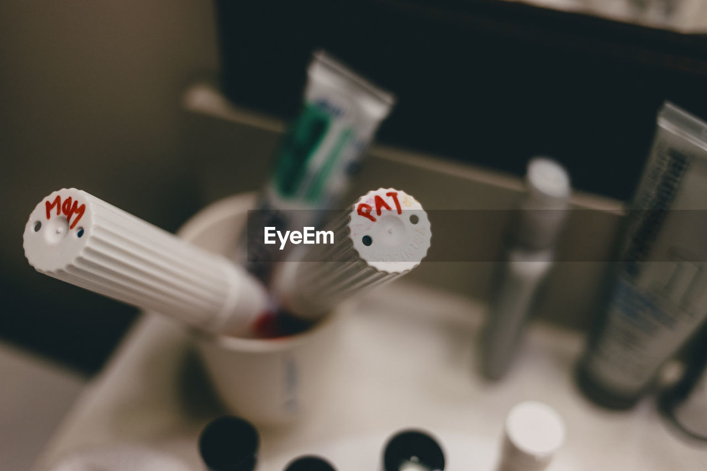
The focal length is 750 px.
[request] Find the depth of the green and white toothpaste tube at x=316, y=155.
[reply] Approximately 34.4 cm.
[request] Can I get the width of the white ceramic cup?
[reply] Approximately 6.4 cm.
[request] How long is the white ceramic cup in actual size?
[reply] Approximately 10.4 cm.
